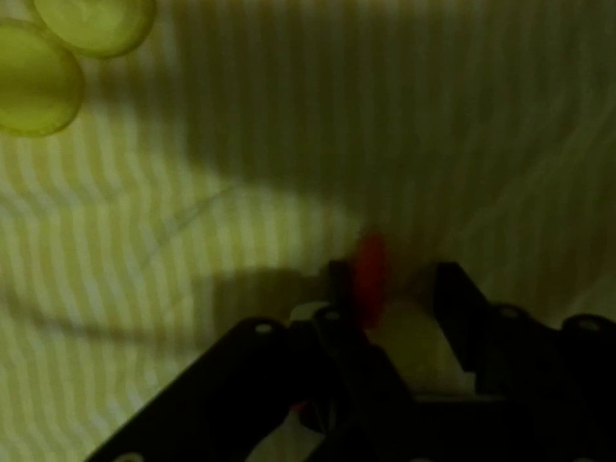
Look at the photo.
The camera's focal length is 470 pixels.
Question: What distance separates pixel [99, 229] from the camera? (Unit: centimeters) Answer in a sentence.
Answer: Seen from the camera, pixel [99, 229] lies at a depth of 15.4cm.

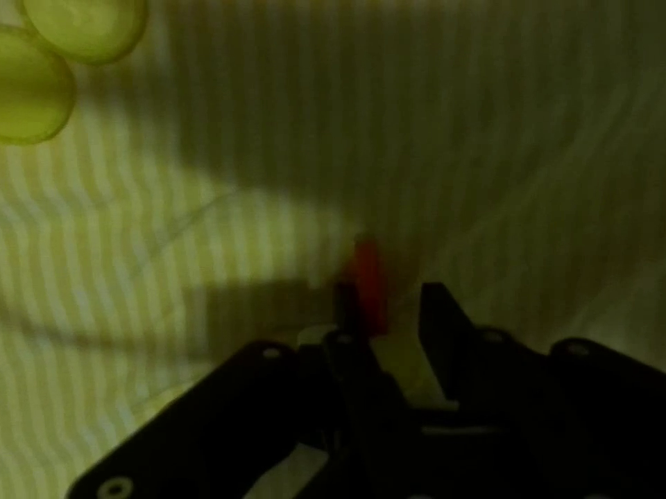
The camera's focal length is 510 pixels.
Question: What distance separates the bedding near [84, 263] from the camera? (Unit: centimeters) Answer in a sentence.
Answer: Seen from the camera, the bedding near [84, 263] lies at a depth of 16.2cm.

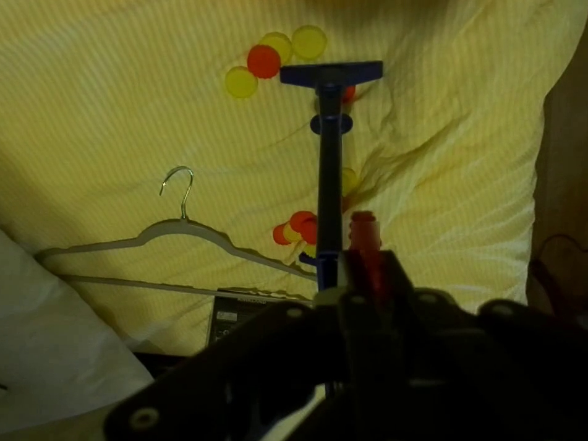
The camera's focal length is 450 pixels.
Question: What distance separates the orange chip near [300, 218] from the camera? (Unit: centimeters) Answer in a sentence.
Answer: Seen from the camera, the orange chip near [300, 218] lies at a depth of 57.1cm.

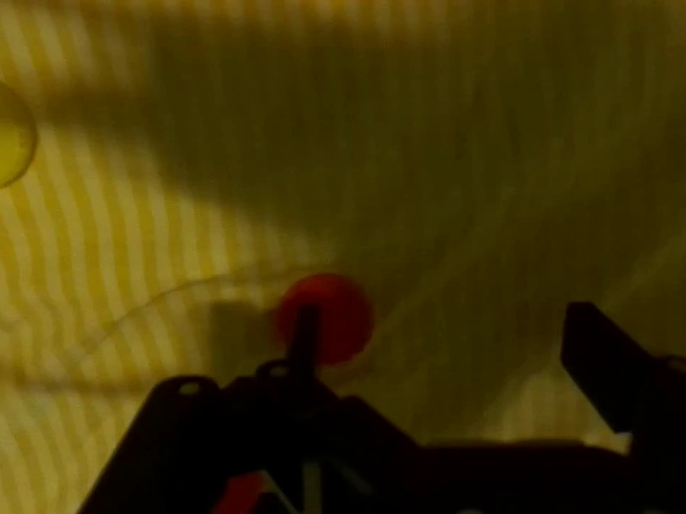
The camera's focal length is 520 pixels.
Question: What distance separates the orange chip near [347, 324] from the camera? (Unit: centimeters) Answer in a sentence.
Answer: Seen from the camera, the orange chip near [347, 324] lies at a depth of 16.7cm.

